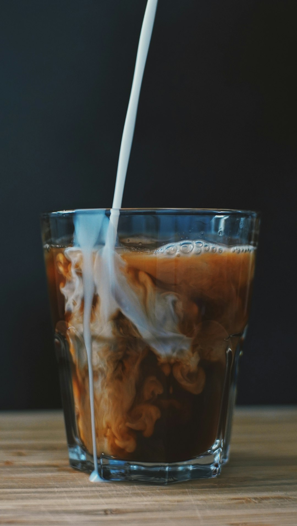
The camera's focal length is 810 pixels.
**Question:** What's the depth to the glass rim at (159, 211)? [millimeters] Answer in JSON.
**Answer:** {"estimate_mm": 305}

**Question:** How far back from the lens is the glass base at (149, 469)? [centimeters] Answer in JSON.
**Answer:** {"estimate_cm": 32.1}

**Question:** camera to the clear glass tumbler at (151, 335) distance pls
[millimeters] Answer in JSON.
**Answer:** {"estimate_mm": 315}

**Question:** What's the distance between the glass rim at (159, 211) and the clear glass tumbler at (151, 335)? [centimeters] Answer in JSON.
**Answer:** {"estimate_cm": 4.9}

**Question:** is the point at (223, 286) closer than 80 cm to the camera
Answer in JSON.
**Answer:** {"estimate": true}

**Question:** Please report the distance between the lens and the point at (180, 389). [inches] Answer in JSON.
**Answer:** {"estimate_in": 12.6}

